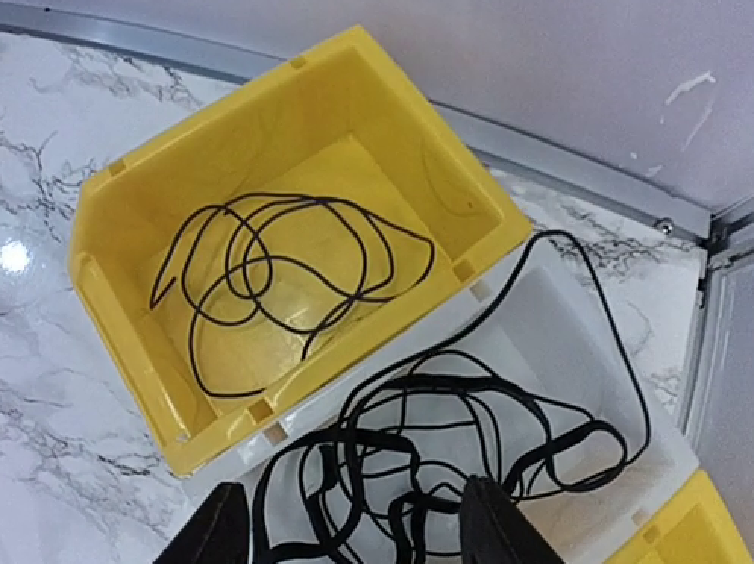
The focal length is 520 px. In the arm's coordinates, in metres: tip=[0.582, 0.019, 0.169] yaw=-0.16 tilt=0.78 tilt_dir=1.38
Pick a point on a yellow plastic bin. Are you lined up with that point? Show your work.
Yellow plastic bin: at (123, 206)
Spot straight below the gripper: (347, 460)
Error right in the image ≈ -0.097 m
Error up in the image ≈ 0.103 m
Image right, in the arm's axes = (cos(yaw), sin(yaw)) = (cos(-0.16), sin(-0.16)) = (0.987, -0.159)
Image up, in the arm's axes = (-sin(yaw), cos(yaw)) = (0.159, 0.987)
Move = error right × image right + error up × image up = -0.097 × (0.987, -0.159) + 0.103 × (0.159, 0.987) = (-0.079, 0.117) m
Goal = tip + move = (0.582, 0.019) + (-0.079, 0.117) = (0.503, 0.136) m
Length of the move = √((-0.079)² + 0.117²) = 0.141 m
Lined up (within 0.02 m)? 0.141 ≥ 0.02, so no
